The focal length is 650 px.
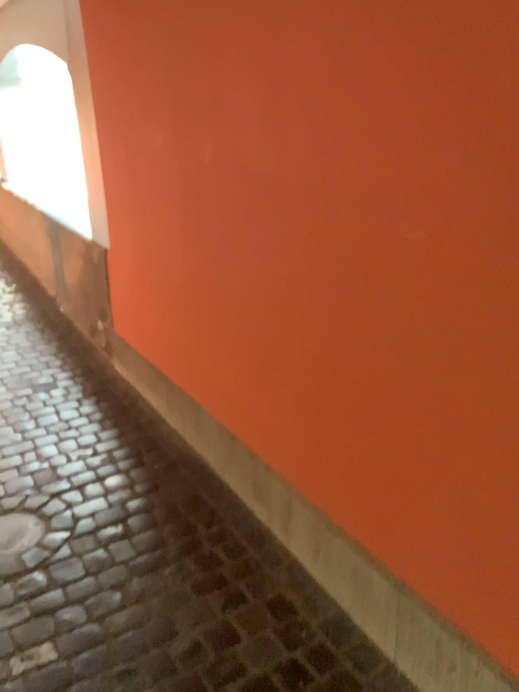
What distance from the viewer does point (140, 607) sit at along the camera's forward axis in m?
1.88

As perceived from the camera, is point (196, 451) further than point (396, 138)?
Yes

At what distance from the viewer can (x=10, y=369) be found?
11.4 feet

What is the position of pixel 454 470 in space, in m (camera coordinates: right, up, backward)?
(0.40, -0.26, -1.36)

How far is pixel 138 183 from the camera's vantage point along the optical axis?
2670 mm

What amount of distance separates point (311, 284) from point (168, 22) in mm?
1045

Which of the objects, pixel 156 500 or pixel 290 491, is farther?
pixel 156 500

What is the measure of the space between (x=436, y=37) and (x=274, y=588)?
4.94ft

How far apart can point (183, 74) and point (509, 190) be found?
1.32 m

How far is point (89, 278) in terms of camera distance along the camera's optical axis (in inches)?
147

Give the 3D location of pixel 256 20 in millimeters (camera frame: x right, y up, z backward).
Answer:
(-7, 818, -1639)

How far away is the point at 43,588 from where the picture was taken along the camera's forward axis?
195 cm

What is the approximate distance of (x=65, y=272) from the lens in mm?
3881

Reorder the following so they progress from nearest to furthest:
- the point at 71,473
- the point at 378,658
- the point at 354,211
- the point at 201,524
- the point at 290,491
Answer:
the point at 354,211 < the point at 378,658 < the point at 290,491 < the point at 201,524 < the point at 71,473

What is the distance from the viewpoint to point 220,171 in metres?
2.00

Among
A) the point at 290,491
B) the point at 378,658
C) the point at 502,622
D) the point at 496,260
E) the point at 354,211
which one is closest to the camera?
the point at 496,260

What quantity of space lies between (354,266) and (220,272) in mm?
722

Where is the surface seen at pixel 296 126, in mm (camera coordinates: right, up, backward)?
(89, 535, -1594)

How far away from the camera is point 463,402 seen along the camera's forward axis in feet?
4.25

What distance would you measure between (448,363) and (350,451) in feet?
1.53

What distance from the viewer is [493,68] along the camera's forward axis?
1068 mm

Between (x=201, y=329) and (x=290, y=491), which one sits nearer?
(x=290, y=491)

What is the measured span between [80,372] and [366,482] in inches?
84.3
